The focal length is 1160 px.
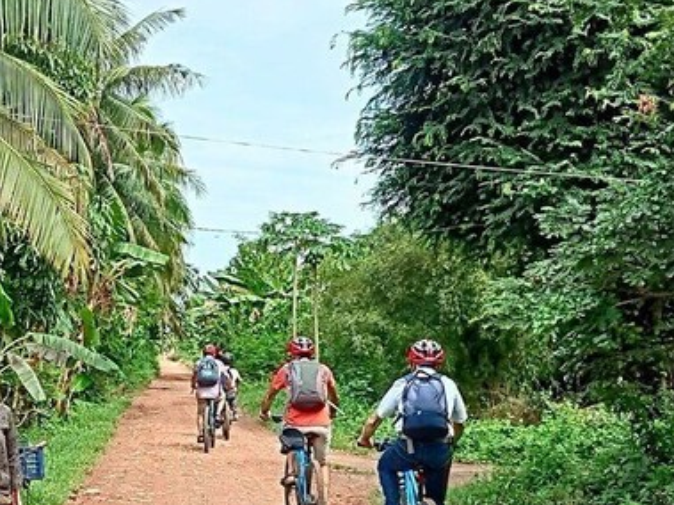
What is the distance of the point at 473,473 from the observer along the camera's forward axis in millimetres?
16713

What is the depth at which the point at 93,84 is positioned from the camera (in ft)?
58.0

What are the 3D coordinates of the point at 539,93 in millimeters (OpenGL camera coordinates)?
(2788, 2193, -16382)

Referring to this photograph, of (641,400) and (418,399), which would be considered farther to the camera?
(641,400)

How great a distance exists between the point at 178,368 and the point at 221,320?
67.0ft

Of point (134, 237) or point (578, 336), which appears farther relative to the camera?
point (134, 237)

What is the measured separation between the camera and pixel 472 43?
53.8 feet

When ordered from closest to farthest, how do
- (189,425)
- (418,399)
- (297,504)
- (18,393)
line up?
1. (418,399)
2. (297,504)
3. (18,393)
4. (189,425)

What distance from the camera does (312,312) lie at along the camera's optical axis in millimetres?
30968

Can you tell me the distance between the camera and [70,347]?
13.2 metres

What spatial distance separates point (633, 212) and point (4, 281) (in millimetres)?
8499

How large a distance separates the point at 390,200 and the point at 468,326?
7.26 metres

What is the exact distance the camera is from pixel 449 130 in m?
16.9

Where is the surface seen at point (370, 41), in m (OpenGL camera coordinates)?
(0.50, 3.19, -17.81)

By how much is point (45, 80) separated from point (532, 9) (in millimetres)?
7025

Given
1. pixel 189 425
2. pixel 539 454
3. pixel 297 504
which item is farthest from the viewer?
pixel 189 425

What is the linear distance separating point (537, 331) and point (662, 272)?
1.88m

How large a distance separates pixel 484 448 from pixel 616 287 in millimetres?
7102

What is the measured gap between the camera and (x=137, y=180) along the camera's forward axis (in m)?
27.2

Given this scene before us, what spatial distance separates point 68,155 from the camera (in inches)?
467

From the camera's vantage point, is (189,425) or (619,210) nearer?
(619,210)

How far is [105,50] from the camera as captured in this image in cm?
1072

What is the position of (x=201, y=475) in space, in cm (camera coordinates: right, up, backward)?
(-178, -294, -1513)
